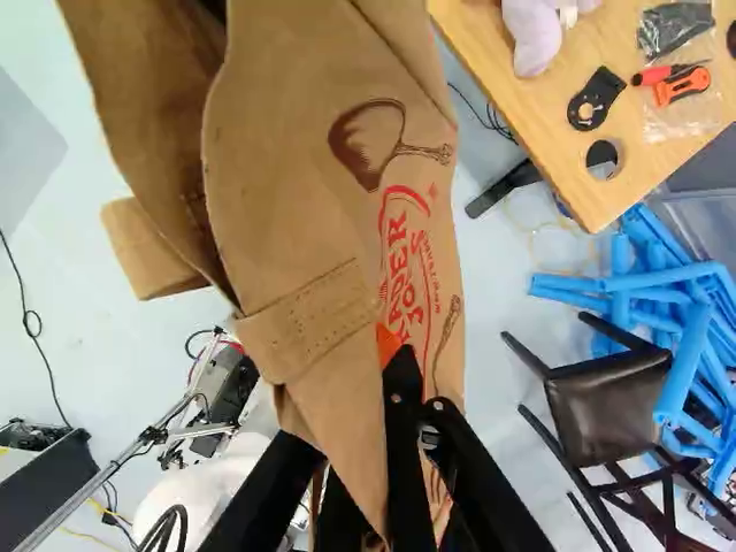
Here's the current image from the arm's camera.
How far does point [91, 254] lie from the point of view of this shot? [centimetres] Maybe 132.1 centimetres.
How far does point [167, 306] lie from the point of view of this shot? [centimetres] Maybe 137.8 centimetres.
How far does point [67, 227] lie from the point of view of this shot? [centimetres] Maybe 129.0 centimetres.
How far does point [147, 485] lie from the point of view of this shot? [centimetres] Maybe 163.1 centimetres.
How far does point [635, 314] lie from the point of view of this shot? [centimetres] Maybe 117.7 centimetres.
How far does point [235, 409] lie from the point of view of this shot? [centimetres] Maybe 88.5 centimetres.
